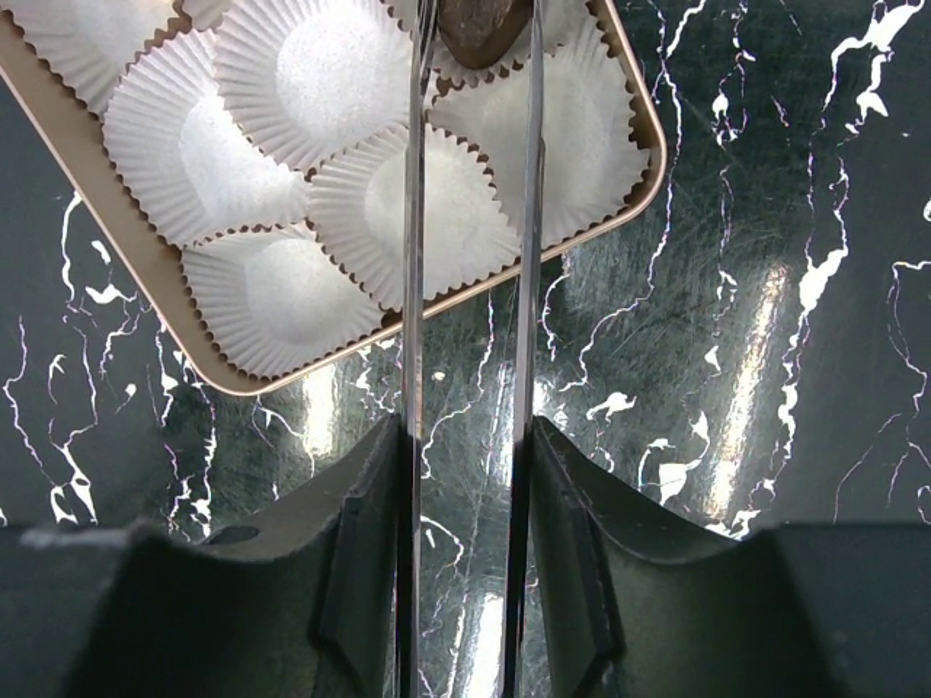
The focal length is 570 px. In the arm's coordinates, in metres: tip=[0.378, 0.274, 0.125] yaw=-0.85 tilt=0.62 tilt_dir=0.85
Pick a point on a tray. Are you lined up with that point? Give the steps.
Tray: at (69, 130)
Where the gripper would land if it went straight down: (490, 336)
Gap right in the picture ≈ -0.146 m
Gap up in the picture ≈ 0.086 m
Picture right, in the arm's axes = (cos(yaw), sin(yaw)) = (cos(-0.85), sin(-0.85)) = (0.660, -0.751)
Picture up, in the arm's axes = (-sin(yaw), cos(yaw)) = (0.751, 0.660)
Move = gap right × picture right + gap up × picture up = -0.146 × (0.660, -0.751) + 0.086 × (0.751, 0.660) = (-0.032, 0.166) m
Target = tip + move = (0.378, 0.274) + (-0.032, 0.166) = (0.346, 0.440) m
Length of the move = √((-0.032)² + 0.166²) = 0.169 m
Lined up (within 0.02 m)? 0.169 ≥ 0.02, so no
